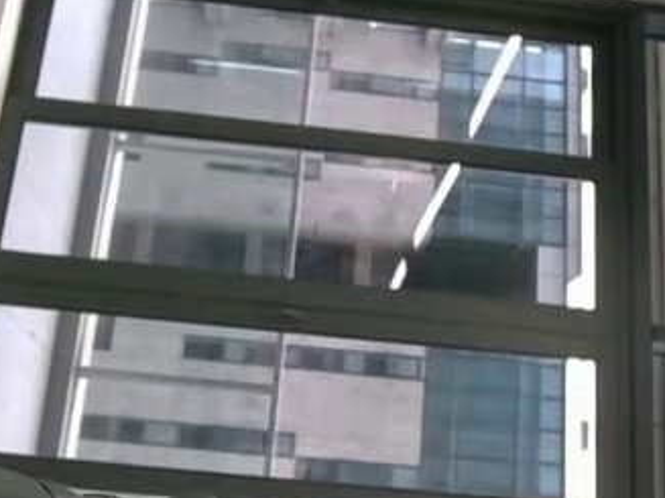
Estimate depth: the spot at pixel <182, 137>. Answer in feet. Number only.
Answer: 10.0
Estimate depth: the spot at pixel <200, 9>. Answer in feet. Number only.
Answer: 10.7
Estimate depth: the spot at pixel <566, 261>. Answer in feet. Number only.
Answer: 9.9
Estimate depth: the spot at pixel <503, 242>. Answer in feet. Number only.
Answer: 9.9
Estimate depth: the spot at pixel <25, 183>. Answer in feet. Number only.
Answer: 9.5
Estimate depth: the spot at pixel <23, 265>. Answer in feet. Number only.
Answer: 9.0
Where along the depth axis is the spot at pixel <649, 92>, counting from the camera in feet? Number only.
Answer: 10.8
